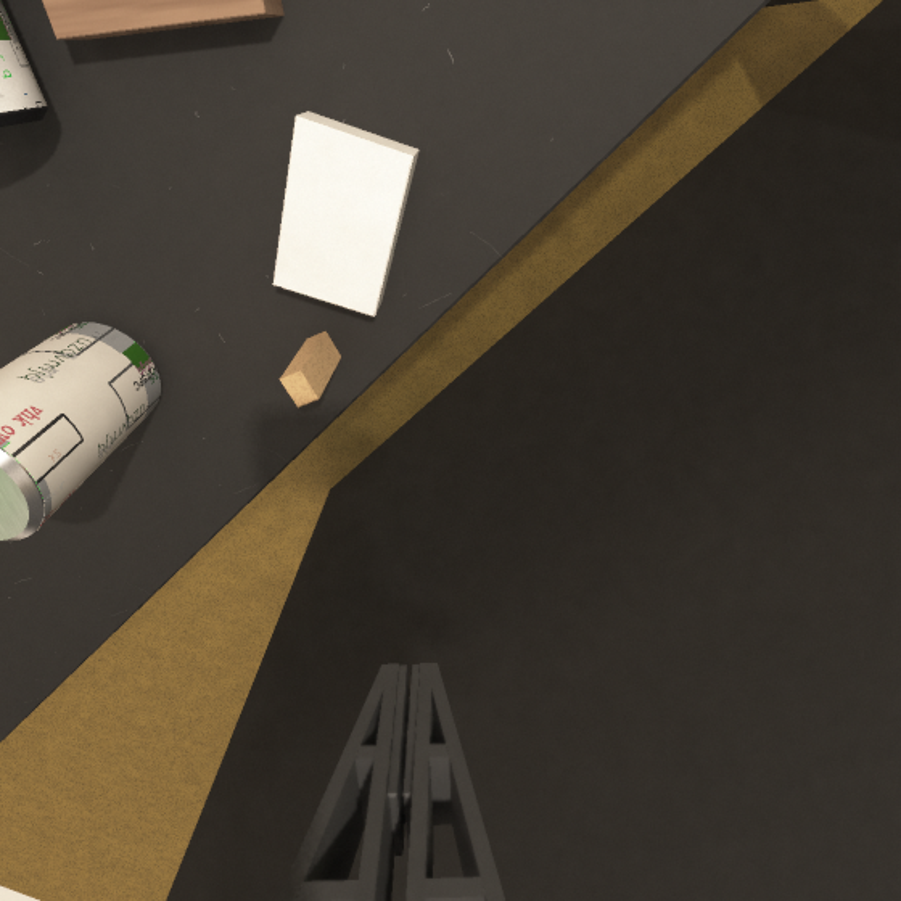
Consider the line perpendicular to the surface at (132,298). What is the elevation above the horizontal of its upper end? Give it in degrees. About 90 deg
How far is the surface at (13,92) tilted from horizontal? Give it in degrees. About 83 deg
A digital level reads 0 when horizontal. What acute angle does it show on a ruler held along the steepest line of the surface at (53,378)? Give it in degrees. About 90 deg
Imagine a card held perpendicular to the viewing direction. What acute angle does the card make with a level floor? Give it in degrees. About 34 deg
